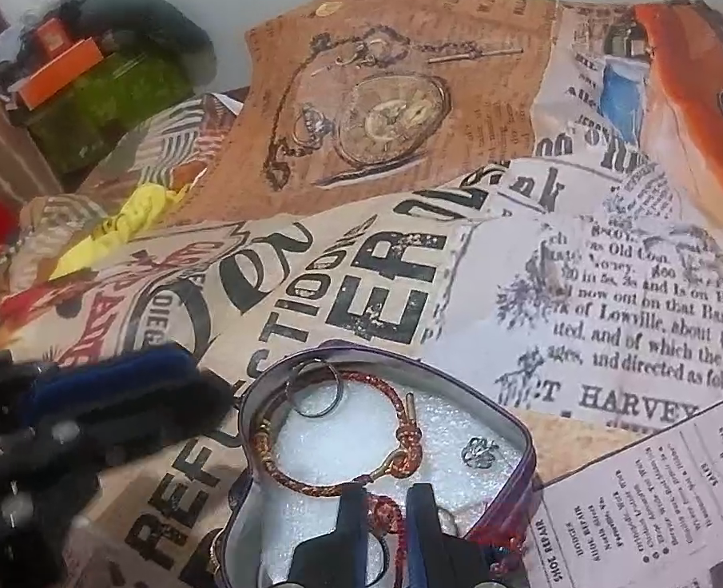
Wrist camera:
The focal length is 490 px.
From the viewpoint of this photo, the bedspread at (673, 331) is 174 mm away.
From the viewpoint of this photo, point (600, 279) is 203 mm away.
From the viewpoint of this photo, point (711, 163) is 365 mm away.
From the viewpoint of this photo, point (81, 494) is 85 mm away.
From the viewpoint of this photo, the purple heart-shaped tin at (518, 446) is 137 mm away.
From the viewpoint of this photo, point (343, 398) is 175 mm away.
